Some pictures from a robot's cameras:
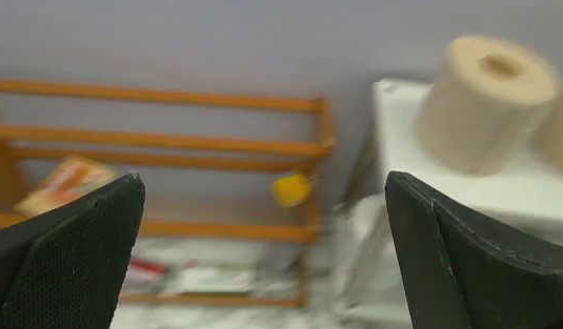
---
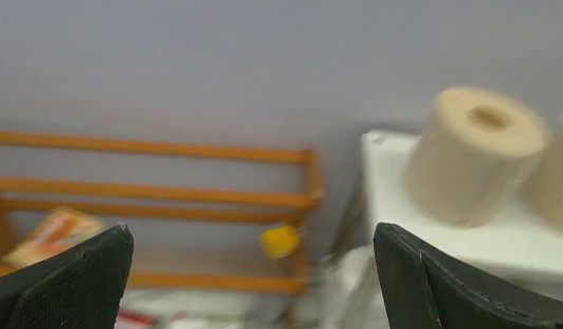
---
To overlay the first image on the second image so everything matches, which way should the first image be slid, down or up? Down
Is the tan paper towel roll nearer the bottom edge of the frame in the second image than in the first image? Yes
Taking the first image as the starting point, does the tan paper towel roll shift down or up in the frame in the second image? Down
